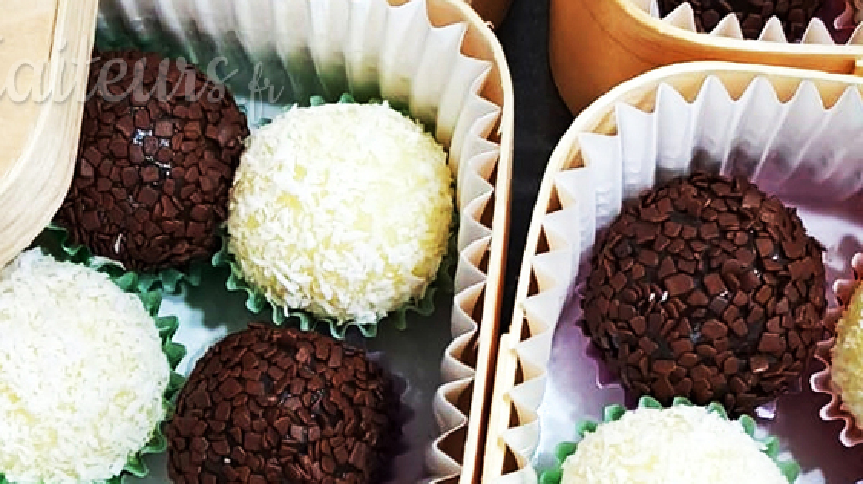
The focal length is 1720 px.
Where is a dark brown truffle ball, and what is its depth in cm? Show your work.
Pixel: (705, 293)
Edges: (592, 268), (822, 317)
Size in the image = sqrt((822 - 592)^2 + (317 - 268)^2) = 235 px
Actual size: about 3.0 cm
Depth = focal length * actual size / size in the image = 1720 * 3.0 / 235 = 22.0 cm
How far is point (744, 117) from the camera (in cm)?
22.9
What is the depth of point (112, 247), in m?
0.237
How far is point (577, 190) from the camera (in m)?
0.226
